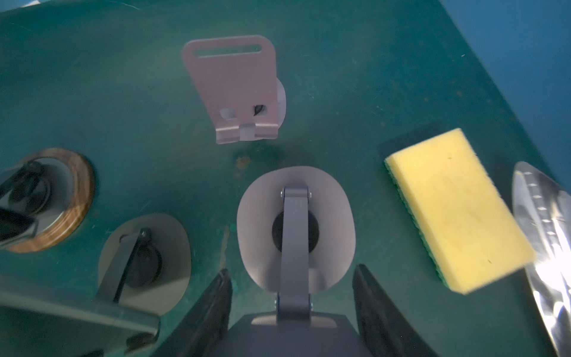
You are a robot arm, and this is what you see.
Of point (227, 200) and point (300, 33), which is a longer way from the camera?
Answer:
point (300, 33)
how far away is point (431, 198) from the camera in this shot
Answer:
17.4 centimeters
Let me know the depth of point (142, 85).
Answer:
23.3 centimeters
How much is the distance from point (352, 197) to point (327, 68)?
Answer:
14.3 centimeters
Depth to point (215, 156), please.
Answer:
21.0 centimeters
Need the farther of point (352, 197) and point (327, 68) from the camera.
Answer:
point (327, 68)
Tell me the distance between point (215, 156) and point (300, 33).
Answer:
17.6 centimeters
